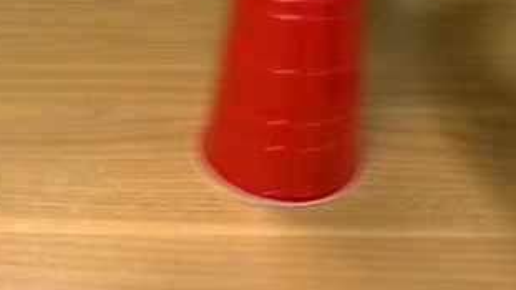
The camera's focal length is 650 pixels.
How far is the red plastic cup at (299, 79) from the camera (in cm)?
32.5
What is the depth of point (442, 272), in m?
0.30
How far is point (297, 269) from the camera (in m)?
0.30
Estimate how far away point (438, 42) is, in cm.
50.2
